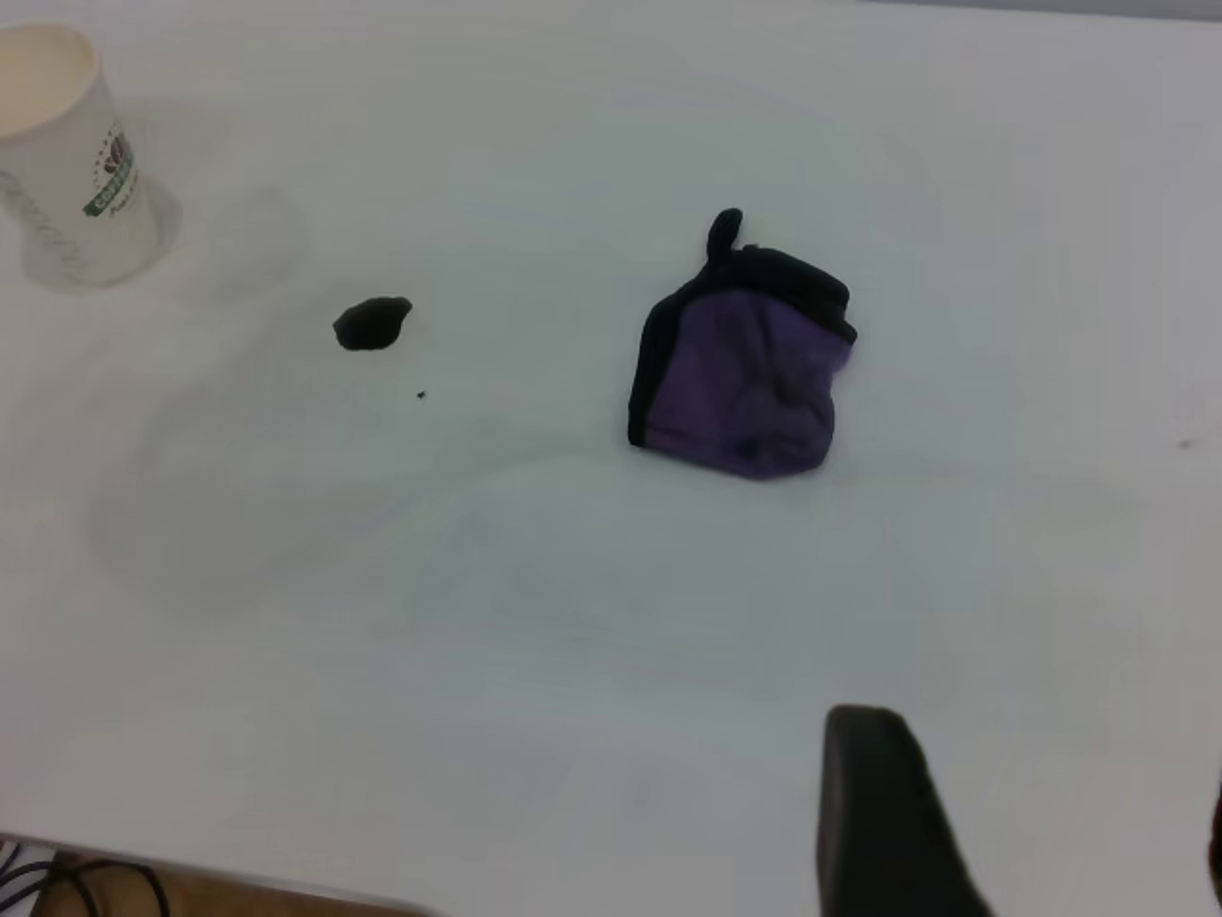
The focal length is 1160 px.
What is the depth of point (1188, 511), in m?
0.53
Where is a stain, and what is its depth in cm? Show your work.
Position in the image: (371, 323)
Opposite edges: (333, 323), (401, 323)
Span in pixels = 401 − 333 = 68 px
Physical span ≈ 3.7 cm
Distance = focal length × physical span / span in pixels = 1160 × 3.7 / 68 = 63.1 cm
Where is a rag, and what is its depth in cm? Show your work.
Position in the image: (743, 373)
Opposite edges: (646, 321), (841, 368)
Span in pixels = √((841 − 646)² + (368 − 321)²) = 201 px
Physical span ≈ 10.1 cm
Distance = focal length × physical span / span in pixels = 1160 × 10.1 / 201 = 58.3 cm
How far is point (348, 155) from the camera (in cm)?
68.7
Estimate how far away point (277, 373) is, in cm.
60.3
